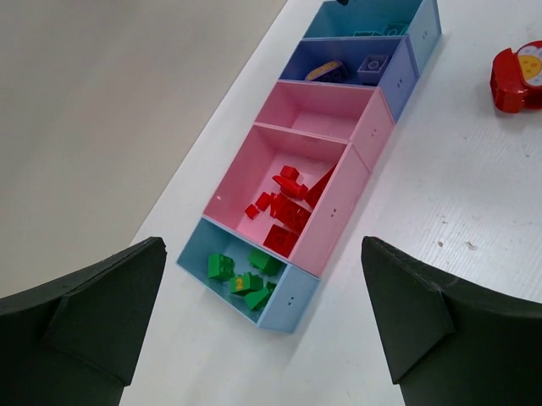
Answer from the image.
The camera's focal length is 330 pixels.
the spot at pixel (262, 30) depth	672 millimeters.
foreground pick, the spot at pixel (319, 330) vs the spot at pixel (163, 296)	The spot at pixel (319, 330).
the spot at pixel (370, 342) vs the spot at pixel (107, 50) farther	The spot at pixel (107, 50).
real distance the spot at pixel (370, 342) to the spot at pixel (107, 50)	537 millimeters.
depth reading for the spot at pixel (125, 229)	623 millimeters.
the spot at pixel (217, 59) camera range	624 millimeters.
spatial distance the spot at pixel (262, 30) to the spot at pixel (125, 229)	480 millimeters.
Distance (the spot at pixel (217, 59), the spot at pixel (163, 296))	440 millimeters.
